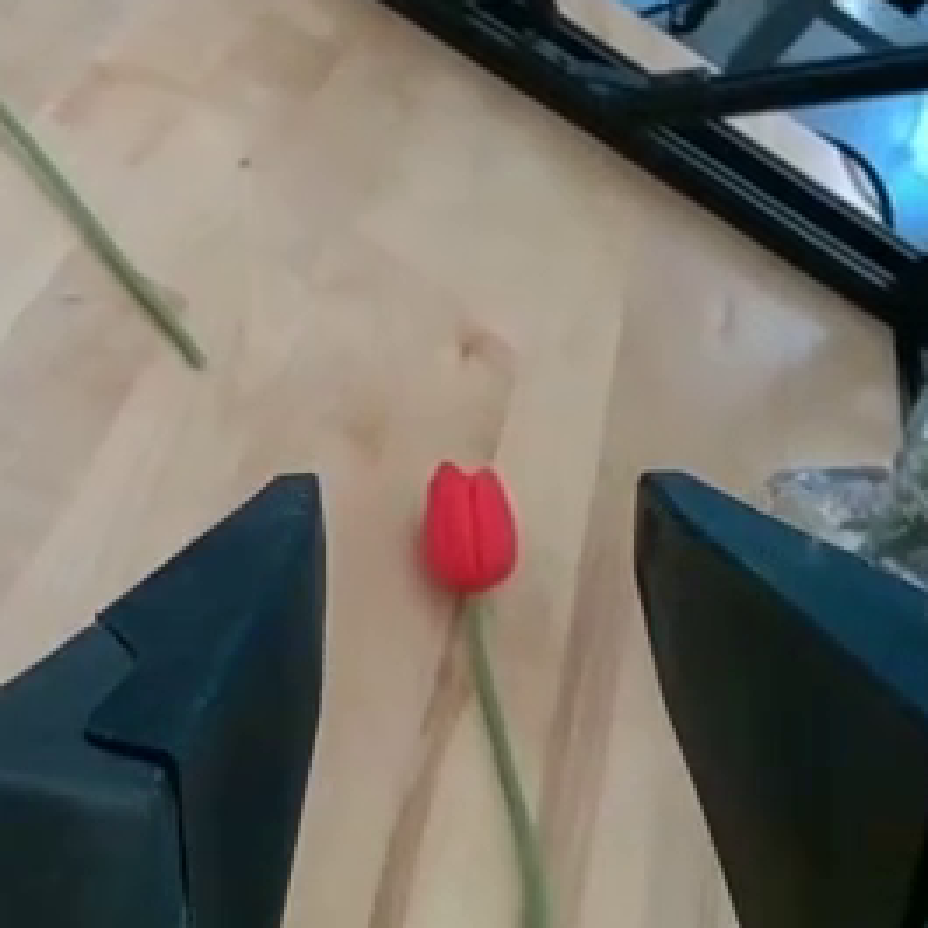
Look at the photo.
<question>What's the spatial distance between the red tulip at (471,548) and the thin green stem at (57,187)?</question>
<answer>21.6 cm</answer>
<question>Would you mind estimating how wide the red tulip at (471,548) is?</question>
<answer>3.3 cm</answer>
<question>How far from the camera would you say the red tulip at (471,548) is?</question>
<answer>40.7 cm</answer>
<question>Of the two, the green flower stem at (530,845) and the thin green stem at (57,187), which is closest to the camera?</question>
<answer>The green flower stem</answer>
